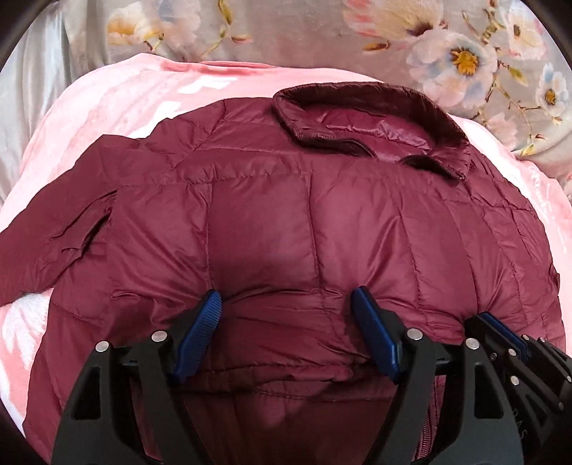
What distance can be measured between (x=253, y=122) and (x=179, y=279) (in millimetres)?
185

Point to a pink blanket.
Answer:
[107, 100]

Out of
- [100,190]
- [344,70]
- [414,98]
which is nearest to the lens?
[100,190]

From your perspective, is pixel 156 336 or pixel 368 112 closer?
pixel 156 336

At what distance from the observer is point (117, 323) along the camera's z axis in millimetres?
91

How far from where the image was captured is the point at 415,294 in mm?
112

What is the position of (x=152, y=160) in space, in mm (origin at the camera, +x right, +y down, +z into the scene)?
(-126, -68, 174)

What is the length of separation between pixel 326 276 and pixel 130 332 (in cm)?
11.6

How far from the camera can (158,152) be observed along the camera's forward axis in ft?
0.606

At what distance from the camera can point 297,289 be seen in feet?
0.375

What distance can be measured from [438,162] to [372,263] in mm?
145

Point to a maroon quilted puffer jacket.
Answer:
[286,214]

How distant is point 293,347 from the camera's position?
9.2cm

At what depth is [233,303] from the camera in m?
0.115

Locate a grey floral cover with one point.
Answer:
(446, 47)

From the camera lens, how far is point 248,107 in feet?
0.782

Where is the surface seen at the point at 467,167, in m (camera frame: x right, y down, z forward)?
(0.202, -0.071, 0.174)

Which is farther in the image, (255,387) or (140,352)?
(255,387)

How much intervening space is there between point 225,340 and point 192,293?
0.035m

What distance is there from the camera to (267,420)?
0.235ft
